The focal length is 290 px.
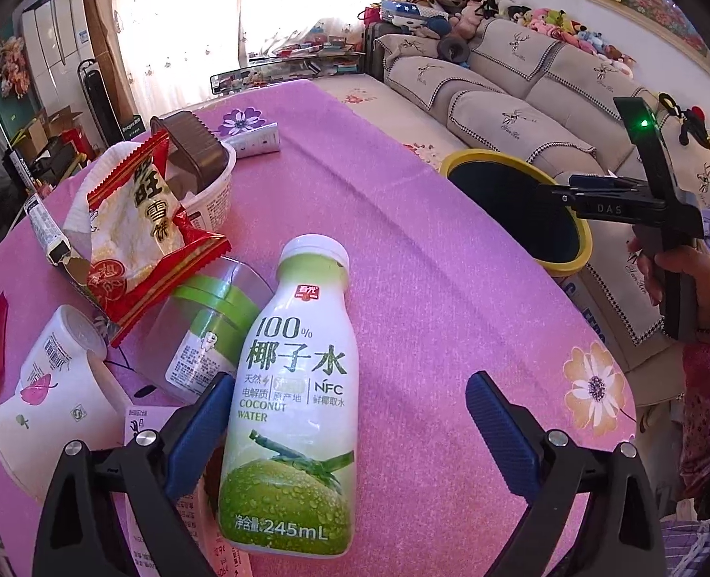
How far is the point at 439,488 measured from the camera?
130mm

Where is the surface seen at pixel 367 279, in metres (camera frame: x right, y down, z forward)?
(0.009, -0.006, 0.203)

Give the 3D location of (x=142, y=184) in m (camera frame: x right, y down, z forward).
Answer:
(-0.126, -0.063, 0.134)

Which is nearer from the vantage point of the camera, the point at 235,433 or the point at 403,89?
the point at 235,433

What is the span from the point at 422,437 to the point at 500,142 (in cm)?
131.1

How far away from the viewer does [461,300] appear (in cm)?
19.7

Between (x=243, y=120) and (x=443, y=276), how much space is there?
321 millimetres

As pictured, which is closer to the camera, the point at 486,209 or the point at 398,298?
the point at 398,298

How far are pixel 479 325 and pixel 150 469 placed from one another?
0.641ft

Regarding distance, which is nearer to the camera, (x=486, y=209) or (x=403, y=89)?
(x=486, y=209)

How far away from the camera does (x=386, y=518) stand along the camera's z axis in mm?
121

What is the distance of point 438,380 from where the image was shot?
0.544ft

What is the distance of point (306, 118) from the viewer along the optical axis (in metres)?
0.328

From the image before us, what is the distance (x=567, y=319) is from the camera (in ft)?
0.636

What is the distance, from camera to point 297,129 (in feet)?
1.035

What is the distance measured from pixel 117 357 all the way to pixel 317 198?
209 millimetres

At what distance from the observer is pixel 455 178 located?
0.419 meters

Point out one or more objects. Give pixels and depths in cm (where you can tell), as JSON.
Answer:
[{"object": "pink carton", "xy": [145, 552]}, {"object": "clear jar", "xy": [207, 327]}, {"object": "brown tray", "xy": [198, 150], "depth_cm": 17.1}, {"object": "small tube", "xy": [255, 141], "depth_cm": 26.4}, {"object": "pink tablecloth", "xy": [446, 288], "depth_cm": 20.2}, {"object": "coconut water bottle", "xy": [293, 413]}]
